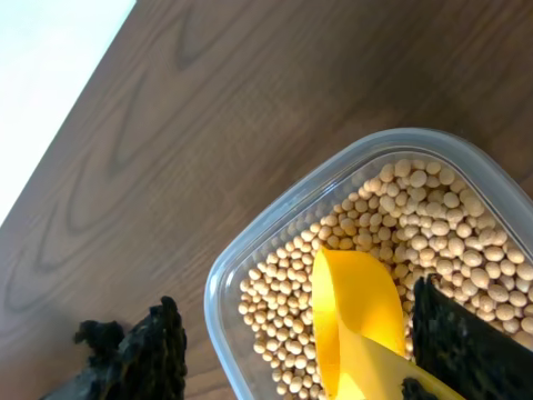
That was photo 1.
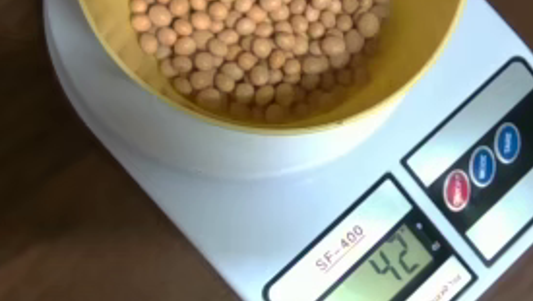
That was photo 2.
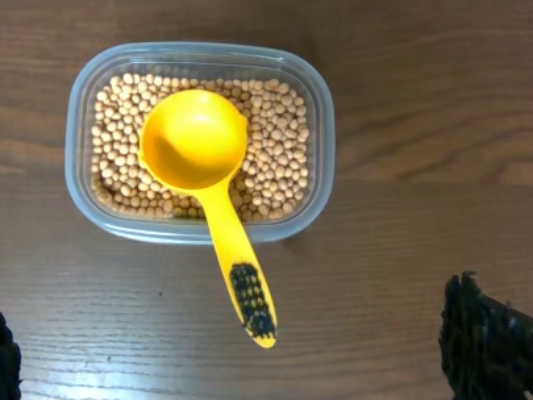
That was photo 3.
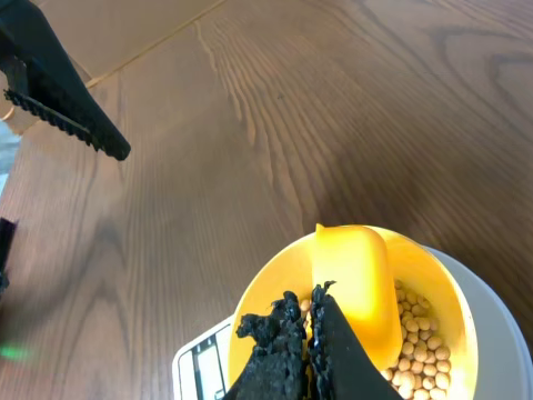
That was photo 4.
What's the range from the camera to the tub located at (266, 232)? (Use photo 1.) Approx. 17.8 cm
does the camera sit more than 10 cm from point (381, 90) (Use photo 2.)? Yes
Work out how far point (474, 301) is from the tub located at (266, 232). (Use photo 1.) Approx. 9.6 cm
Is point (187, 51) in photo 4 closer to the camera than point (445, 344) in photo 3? No
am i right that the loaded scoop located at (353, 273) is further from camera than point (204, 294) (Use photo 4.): No
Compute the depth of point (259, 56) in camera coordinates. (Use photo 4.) Approx. 56.1 cm
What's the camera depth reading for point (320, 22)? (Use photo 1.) Approx. 24.3 cm
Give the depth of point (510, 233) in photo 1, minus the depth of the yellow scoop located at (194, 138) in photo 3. -13.9 cm
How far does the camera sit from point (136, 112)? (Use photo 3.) Approx. 27.0 cm
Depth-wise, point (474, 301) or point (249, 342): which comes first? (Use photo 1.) Point (474, 301)
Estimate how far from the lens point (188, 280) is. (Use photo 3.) Approx. 32.1 cm
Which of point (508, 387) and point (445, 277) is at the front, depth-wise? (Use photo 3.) Point (508, 387)
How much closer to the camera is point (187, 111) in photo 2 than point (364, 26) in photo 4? 30.1 cm
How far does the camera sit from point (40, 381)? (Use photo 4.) Approx. 35.8 cm
